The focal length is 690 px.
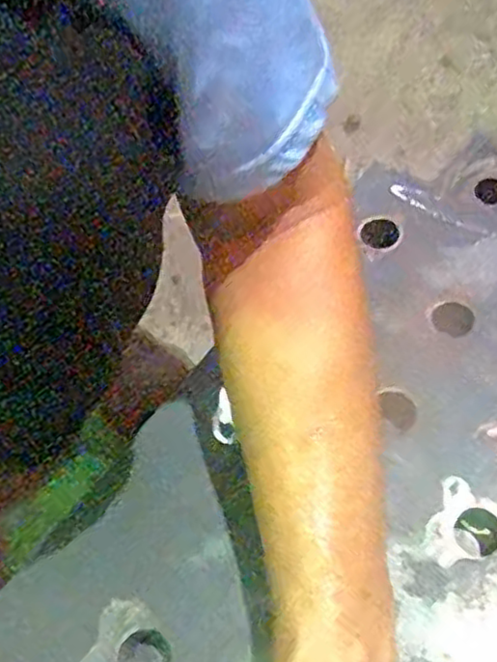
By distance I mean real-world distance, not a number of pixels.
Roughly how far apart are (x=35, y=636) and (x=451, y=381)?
246 mm

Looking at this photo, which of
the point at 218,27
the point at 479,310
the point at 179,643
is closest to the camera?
the point at 218,27

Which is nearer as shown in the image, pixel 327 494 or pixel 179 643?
pixel 327 494

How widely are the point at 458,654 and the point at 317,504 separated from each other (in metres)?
0.105

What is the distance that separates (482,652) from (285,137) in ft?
0.792

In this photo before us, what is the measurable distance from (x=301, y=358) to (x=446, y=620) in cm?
14.3

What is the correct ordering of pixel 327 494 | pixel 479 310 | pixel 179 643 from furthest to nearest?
pixel 479 310 → pixel 179 643 → pixel 327 494

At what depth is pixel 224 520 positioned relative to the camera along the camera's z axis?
0.350m

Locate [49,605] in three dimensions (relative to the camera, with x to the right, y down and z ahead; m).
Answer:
(-0.094, 0.132, 0.338)

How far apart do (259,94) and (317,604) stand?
196mm

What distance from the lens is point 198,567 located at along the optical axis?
33.9 cm

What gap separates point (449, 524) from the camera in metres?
0.330

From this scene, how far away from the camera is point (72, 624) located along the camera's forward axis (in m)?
0.333

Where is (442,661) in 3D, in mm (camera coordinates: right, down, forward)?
(89, 151, 297)

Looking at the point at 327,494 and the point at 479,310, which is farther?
the point at 479,310

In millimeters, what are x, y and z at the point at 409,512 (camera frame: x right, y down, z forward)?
(82, 92, 335)

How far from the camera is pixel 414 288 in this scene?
0.406 meters

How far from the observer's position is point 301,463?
282 millimetres

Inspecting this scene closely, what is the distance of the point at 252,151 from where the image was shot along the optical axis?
0.262 m

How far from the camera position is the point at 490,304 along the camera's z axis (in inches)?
15.46

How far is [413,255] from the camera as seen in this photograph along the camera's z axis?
16.53 inches

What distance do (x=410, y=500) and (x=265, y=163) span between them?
0.599 feet
